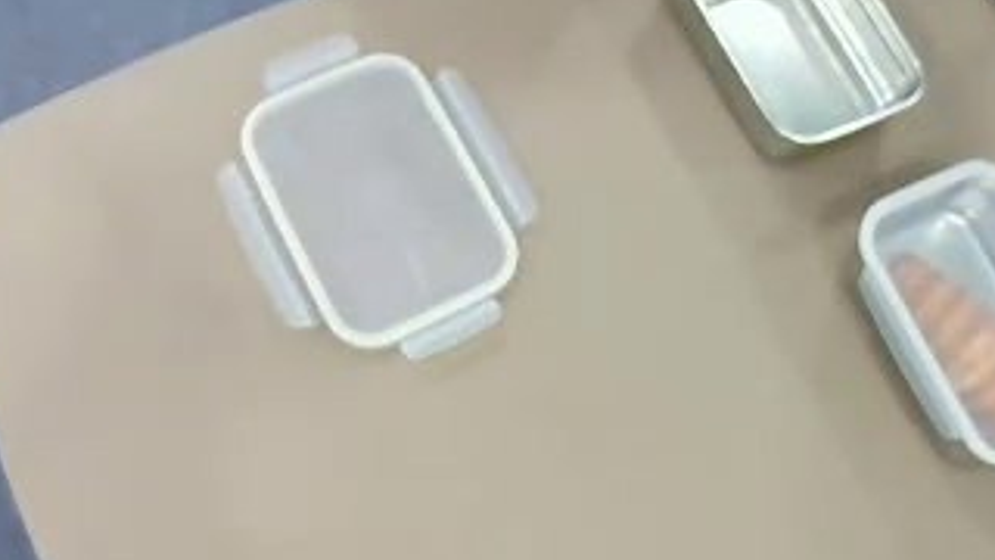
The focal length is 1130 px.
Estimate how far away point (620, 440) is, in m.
0.692
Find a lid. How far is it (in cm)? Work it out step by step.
Pixel: (390, 222)
Edges: (287, 245), (468, 149)
Size in pixels = sqrt((468 - 287)^2 + (245 - 149)^2) = 205 px
Actual size ≈ 13.2 cm
Distance from the camera = focal length * actual size / size in pixels = 1130 * 13.2 / 205 = 72.8 cm
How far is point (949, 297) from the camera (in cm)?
75.2
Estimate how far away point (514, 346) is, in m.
0.696
